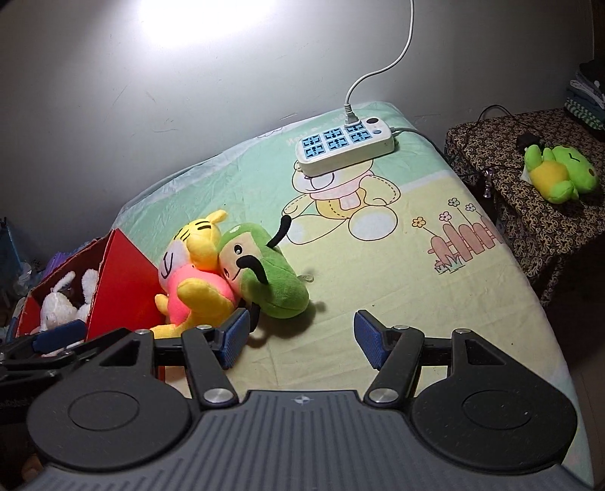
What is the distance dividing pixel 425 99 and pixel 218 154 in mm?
532

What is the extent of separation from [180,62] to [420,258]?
587 mm

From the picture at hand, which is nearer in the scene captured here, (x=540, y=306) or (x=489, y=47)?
(x=540, y=306)

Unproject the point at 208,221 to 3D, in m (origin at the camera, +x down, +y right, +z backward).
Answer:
(-0.030, -0.122, -0.349)

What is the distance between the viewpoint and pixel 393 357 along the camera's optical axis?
2.89 inches

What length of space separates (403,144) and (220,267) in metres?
0.356

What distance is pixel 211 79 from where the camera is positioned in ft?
1.666

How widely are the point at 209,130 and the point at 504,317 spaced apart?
65.5 centimetres

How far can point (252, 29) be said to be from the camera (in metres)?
0.441

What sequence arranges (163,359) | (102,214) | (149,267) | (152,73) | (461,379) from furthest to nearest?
(102,214), (152,73), (149,267), (163,359), (461,379)

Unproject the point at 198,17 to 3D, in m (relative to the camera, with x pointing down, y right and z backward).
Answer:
(-0.459, -0.211, -0.400)

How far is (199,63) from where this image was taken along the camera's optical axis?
1.564 feet

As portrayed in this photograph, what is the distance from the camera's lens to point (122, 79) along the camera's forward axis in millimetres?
455

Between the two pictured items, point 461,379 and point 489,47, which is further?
point 489,47

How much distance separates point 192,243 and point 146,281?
12.4 centimetres

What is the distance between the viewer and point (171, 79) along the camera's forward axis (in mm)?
488

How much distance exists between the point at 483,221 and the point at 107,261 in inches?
18.28

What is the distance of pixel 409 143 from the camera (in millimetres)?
438

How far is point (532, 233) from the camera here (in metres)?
0.403

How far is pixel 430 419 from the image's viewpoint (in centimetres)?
4.6

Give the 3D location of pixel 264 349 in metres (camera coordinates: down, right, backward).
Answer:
(0.113, -0.042, -0.290)

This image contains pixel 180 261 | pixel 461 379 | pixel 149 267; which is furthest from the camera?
pixel 149 267

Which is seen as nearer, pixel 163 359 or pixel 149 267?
pixel 163 359
